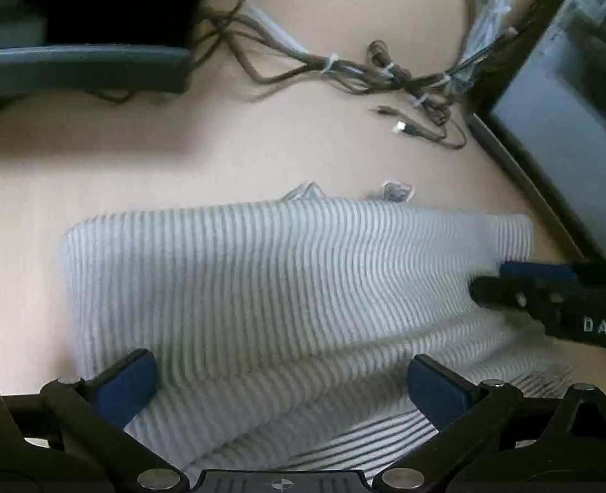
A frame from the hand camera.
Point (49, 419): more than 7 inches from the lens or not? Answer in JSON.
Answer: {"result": false}
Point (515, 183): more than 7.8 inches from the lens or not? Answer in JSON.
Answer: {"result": true}
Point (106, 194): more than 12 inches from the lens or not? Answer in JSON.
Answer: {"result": false}
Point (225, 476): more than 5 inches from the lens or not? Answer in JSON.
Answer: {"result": false}
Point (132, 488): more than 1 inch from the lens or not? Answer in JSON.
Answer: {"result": true}
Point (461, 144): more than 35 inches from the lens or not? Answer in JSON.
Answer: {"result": false}
